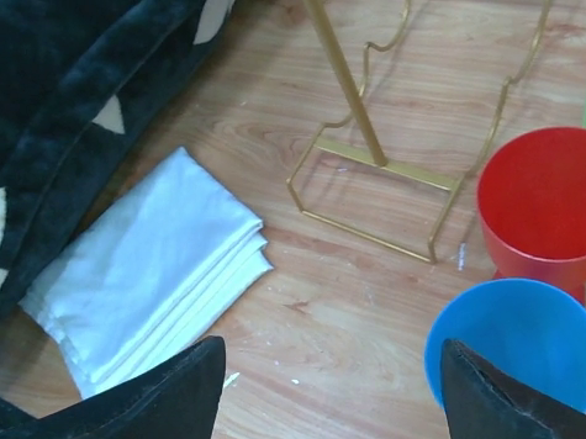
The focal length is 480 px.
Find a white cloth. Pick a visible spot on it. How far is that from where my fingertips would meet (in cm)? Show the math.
Where the fingertips would meet: pixel (330, 351), depth ≈ 14.9 cm
White cloth: pixel (140, 285), depth ≈ 49.7 cm
Ahead = object depth − fingertip depth = 49.7 − 14.9 = 34.8 cm
Right of the fingertips ≈ -21.4 cm
Down from the fingertips ≈ -2.2 cm
Straight-line distance = √(ahead² + right² + down²) = √(34.8² + (-21.4)² + (-2.2)²) = 40.9 cm
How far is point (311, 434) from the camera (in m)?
0.414
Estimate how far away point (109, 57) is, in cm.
44.7
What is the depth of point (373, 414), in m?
0.406
